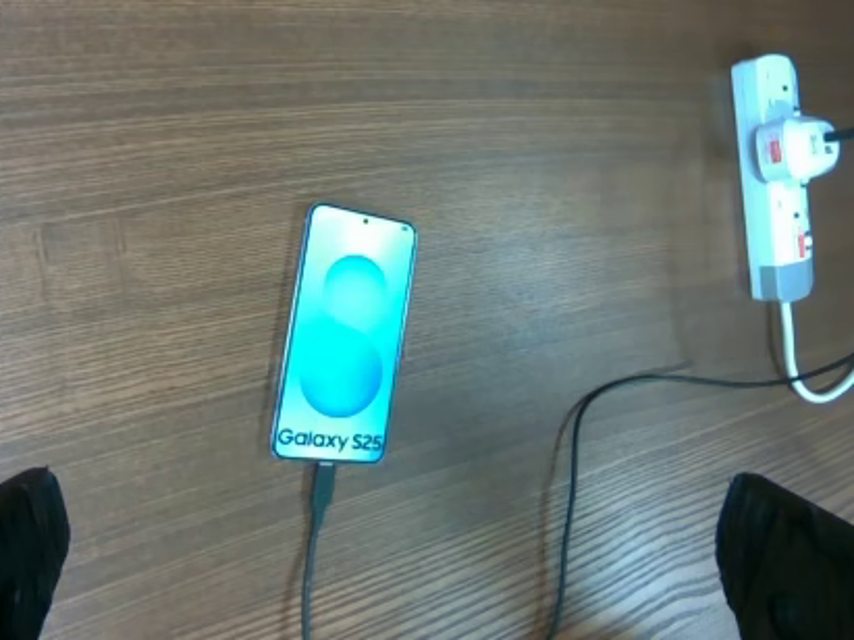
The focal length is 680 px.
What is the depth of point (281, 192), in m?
0.38
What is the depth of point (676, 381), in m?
0.53
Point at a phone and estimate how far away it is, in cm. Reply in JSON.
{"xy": [356, 258], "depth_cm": 39.3}
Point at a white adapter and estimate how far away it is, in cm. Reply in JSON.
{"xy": [786, 152], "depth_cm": 51.7}
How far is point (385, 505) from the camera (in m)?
0.41
